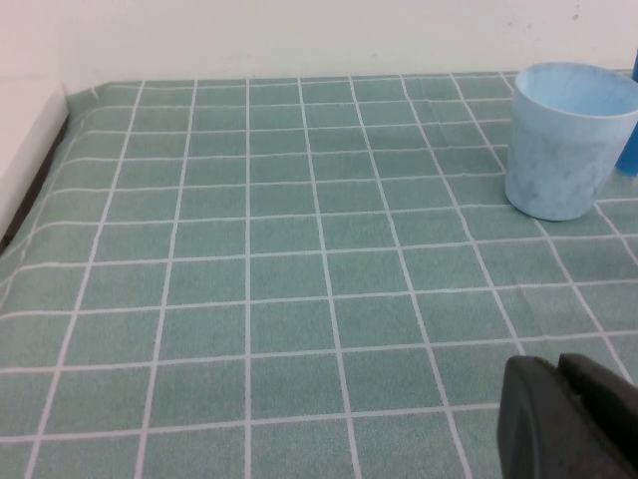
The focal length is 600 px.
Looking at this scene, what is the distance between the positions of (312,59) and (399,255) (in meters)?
0.285

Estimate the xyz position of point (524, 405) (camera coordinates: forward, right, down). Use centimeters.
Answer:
(9.8, 3.3, 2.6)

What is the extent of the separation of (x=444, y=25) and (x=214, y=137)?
252 millimetres

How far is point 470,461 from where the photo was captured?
0.277 m

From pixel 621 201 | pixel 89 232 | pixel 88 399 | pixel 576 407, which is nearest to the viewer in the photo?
pixel 576 407

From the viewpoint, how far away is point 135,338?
13.06 inches

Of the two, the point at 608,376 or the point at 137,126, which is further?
the point at 137,126

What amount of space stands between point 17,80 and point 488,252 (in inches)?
17.98

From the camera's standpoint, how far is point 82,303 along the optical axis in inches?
13.82

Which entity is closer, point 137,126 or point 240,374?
point 240,374

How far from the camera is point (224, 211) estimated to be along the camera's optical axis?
1.392ft

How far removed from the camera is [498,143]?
0.501 m

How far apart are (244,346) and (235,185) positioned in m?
0.159

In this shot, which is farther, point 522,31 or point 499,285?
point 522,31

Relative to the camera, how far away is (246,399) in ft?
0.990

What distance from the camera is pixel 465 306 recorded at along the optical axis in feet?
1.158

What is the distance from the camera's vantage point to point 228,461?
10.85 inches

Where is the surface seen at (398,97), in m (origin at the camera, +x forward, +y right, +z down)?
(0.567, 0.071, -0.139)

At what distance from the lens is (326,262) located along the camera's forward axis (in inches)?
15.04

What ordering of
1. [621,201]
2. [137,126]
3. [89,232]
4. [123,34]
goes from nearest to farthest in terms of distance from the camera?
1. [89,232]
2. [621,201]
3. [137,126]
4. [123,34]

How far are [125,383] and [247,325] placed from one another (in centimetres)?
7.1

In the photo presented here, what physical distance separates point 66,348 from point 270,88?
33.8 centimetres

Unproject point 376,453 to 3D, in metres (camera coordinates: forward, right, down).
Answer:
(0.280, 0.025, 0.095)
